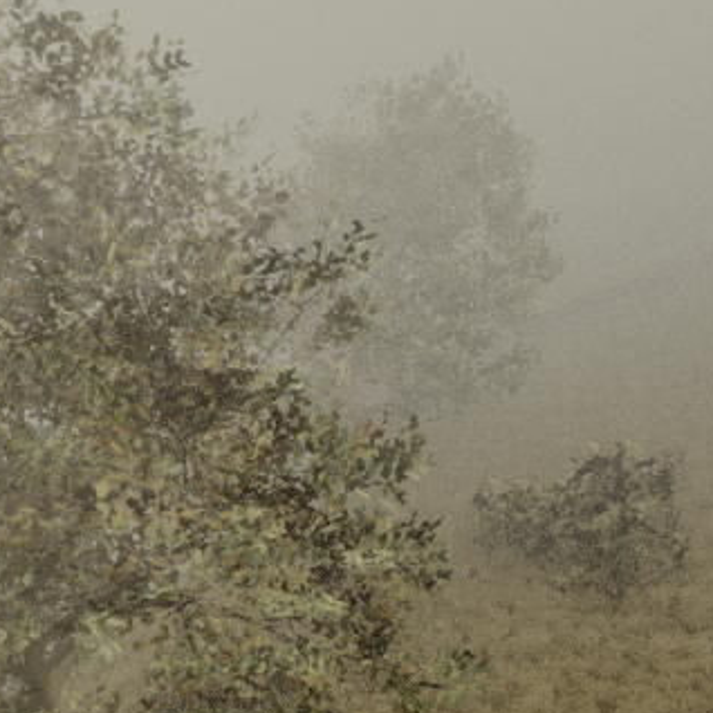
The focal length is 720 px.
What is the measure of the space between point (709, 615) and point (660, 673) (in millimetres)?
2203

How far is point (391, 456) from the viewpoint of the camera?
9547mm

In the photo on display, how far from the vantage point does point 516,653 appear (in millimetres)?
17092

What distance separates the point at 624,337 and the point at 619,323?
11.4ft

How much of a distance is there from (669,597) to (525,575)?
3.45m

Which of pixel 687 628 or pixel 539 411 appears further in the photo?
pixel 539 411

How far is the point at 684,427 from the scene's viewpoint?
28.4 metres

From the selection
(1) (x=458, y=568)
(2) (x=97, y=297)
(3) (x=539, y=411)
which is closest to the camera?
(2) (x=97, y=297)

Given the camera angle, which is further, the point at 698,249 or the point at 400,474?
the point at 698,249

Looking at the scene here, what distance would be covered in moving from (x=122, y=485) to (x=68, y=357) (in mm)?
2555

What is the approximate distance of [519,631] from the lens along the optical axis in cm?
1777

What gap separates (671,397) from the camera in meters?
32.5

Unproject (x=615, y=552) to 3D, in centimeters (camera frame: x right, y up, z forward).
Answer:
(618, -497, 1853)

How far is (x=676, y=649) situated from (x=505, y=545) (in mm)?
6119

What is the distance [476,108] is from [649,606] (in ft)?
53.5

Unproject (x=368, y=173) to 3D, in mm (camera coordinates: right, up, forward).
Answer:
(123, 5602, 24781)

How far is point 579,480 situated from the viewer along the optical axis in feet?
63.4

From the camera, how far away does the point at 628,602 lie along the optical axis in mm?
18257

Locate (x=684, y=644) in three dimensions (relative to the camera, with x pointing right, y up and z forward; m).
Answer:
(7.18, -6.57, 16.80)

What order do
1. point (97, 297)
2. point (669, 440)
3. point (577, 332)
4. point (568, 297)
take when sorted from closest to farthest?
point (97, 297) < point (669, 440) < point (577, 332) < point (568, 297)

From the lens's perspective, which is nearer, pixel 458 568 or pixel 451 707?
pixel 451 707
